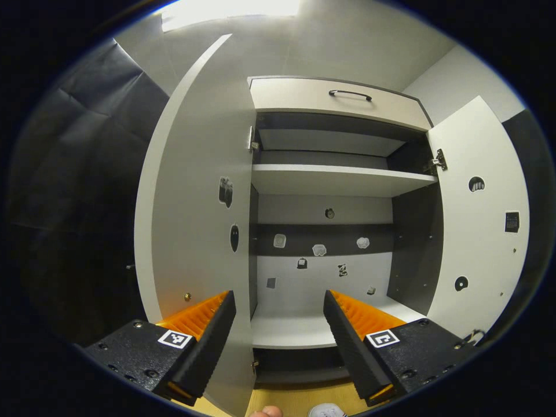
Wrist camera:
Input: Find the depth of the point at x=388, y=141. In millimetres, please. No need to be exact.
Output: 459
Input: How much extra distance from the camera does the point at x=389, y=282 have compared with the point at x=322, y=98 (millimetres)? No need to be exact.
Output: 138
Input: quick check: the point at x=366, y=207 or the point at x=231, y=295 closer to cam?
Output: point at x=231, y=295
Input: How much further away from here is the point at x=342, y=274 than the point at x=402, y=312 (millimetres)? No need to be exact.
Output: 178
